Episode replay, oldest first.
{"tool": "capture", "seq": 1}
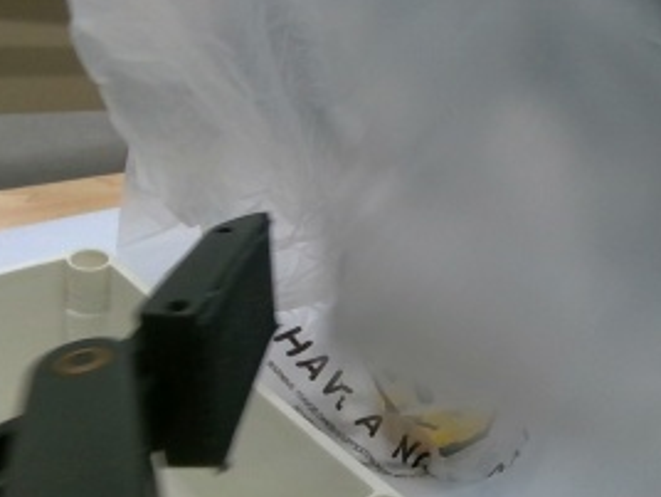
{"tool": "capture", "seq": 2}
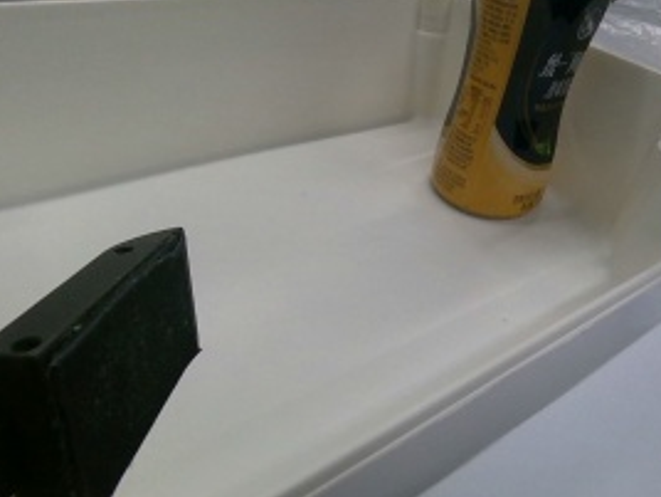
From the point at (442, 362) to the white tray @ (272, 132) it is 17.1 centimeters.
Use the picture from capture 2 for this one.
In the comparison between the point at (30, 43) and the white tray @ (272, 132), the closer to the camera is the point at (30, 43).
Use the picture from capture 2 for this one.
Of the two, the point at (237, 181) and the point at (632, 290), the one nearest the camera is the point at (632, 290).
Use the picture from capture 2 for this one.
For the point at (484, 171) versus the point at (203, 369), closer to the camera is the point at (203, 369).
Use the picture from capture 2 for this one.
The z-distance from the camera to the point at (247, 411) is 17.4 centimeters.
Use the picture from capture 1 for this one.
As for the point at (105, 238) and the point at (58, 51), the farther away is the point at (58, 51).
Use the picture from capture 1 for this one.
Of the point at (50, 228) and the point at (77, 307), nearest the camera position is the point at (77, 307).
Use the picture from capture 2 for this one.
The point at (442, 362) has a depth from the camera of 19.4 centimeters.
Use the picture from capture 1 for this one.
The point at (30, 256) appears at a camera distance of 38.2 centimeters.
